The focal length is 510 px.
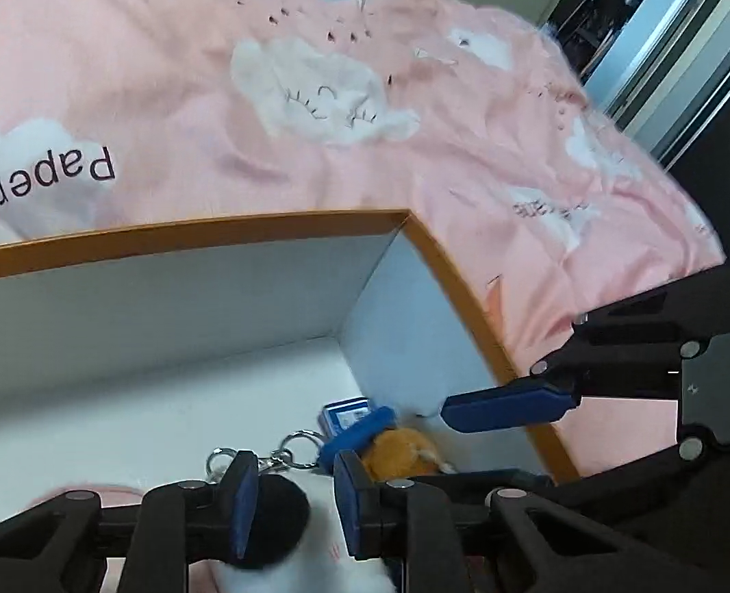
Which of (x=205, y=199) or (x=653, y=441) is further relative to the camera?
(x=205, y=199)

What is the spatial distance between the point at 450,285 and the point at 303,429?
0.119m

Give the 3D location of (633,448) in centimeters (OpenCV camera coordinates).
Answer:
(16.2, 8.5, 26.3)

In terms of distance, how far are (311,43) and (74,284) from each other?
1.374 ft

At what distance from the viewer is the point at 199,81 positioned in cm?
33.9

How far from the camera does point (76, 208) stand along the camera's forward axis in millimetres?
275

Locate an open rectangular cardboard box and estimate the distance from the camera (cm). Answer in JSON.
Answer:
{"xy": [103, 240], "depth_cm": 18.0}

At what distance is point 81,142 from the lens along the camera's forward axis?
0.272 metres

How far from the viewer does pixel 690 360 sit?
0.459ft

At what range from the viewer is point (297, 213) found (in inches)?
9.05

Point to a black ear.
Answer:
(275, 529)

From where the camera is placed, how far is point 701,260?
1.677ft

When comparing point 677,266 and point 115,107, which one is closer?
point 115,107

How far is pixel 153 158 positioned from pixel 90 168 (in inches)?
1.73

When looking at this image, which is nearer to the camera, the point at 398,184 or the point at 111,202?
the point at 111,202

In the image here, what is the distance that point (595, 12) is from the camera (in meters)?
3.647

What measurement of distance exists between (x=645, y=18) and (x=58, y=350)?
368.5 cm

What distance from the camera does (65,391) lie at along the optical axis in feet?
0.768

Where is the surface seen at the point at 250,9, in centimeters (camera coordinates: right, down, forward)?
(-10.9, -30.4, 46.6)
